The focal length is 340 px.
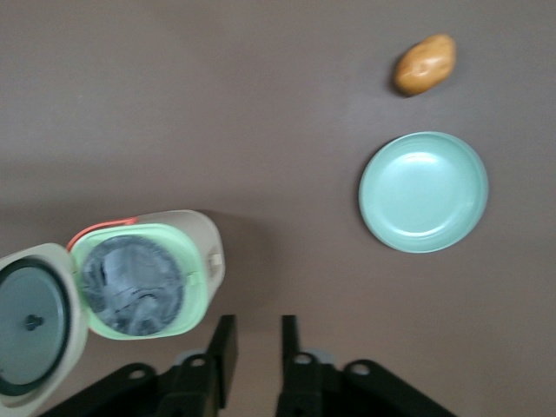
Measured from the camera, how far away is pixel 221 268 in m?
0.551

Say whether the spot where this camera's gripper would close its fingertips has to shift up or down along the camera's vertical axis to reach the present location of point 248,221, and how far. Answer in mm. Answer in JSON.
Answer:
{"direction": "up", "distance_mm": 32}

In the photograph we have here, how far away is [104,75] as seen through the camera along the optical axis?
559 mm

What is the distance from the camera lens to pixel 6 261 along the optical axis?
0.375 meters

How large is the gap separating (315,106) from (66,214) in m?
0.487

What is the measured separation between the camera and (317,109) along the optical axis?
0.547m

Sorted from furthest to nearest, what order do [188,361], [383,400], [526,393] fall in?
[526,393]
[188,361]
[383,400]

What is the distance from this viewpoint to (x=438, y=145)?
53.1cm

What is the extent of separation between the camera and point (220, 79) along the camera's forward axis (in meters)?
0.549

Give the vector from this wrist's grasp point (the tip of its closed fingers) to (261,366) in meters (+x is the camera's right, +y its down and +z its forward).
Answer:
(-0.028, 0.247, 0.481)

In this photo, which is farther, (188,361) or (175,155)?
(175,155)

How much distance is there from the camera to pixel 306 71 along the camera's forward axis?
1.766ft

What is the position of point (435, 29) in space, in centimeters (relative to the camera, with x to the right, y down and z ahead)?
(23.9, -28.0, 51.5)

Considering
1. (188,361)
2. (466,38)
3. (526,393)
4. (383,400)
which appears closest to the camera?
(383,400)

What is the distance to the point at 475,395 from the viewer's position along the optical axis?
2.034 feet

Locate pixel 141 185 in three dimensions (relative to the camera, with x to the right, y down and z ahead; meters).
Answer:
(-0.248, -0.042, 0.589)

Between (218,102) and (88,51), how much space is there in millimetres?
235

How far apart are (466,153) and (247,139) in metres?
0.353

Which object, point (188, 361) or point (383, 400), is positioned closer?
point (383, 400)

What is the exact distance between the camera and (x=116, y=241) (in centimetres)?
42.1

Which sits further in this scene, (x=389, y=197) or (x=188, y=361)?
(x=389, y=197)

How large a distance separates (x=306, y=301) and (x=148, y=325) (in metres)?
0.278

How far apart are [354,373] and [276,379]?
1.993ft

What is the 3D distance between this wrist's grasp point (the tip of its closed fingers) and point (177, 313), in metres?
0.313

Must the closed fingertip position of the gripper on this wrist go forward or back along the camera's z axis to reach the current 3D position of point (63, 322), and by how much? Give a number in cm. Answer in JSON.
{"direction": "forward", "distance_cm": 24.1}

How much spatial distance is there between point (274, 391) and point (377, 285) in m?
0.290

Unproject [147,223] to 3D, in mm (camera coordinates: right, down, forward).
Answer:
(-176, 19, 437)
